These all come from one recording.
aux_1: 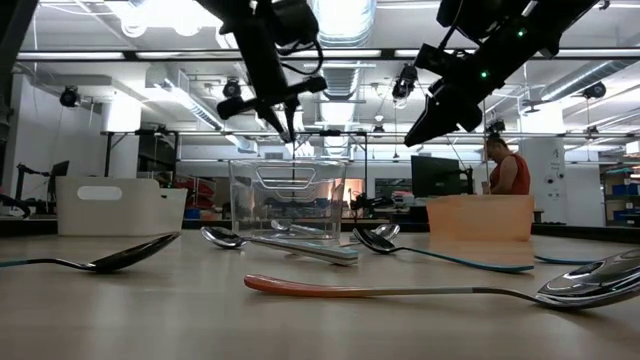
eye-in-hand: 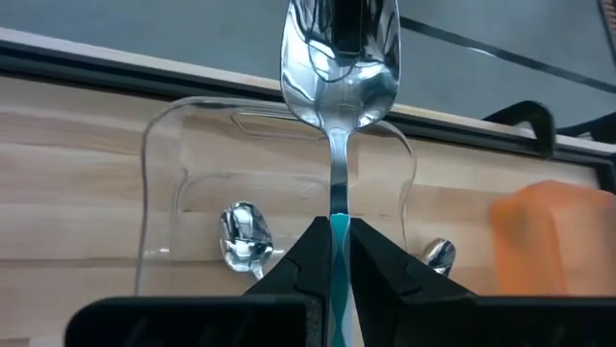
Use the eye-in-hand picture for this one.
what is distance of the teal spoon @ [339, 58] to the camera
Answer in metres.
0.118

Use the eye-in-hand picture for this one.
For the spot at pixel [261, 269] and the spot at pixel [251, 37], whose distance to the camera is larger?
spot at pixel [251, 37]

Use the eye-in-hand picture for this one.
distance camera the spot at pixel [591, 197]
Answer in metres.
0.352

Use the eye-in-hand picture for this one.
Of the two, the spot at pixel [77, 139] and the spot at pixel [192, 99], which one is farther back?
spot at pixel [192, 99]

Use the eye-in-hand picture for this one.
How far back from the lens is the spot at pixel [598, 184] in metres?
0.442

